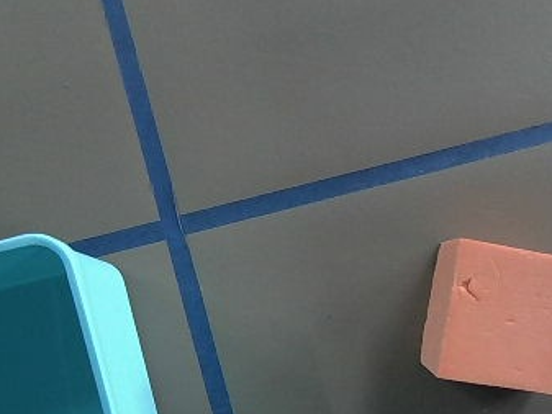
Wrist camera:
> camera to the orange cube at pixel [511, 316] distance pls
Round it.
0.31 metres
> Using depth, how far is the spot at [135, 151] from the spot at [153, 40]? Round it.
0.05 metres
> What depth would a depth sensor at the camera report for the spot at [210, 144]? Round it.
0.38 metres
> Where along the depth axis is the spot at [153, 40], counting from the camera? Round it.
0.39 metres
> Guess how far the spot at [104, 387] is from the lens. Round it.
0.28 metres
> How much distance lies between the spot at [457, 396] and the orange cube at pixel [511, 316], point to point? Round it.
0.07 metres
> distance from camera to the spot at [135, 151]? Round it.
0.38 metres
